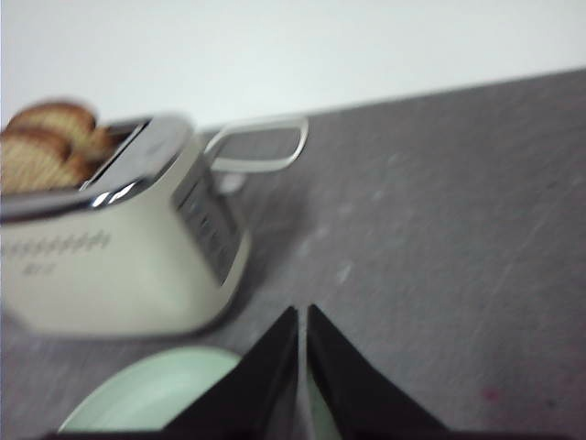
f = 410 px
Q: Looking at this frame, how far are the fingertips from the toaster located at <111, 248>?
A: Close to 24.9 cm.
Q: Vertically, in the tool's frame, how far is it from the tool tip's line to the plate located at <151, 395>?
A: Target offset 20.3 cm down.
Q: From the jaws, how far left or right is the plate located at <151, 395>?
A: Close to 13.0 cm left.
